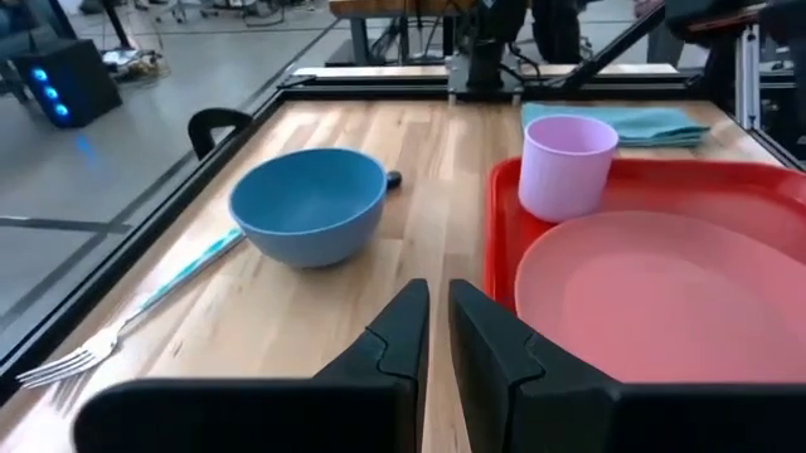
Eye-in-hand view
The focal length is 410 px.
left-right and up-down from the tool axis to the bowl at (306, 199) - 4.8 in to the left, 2.7 in down
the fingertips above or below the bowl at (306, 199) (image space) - below
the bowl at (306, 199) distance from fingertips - 14.7 in
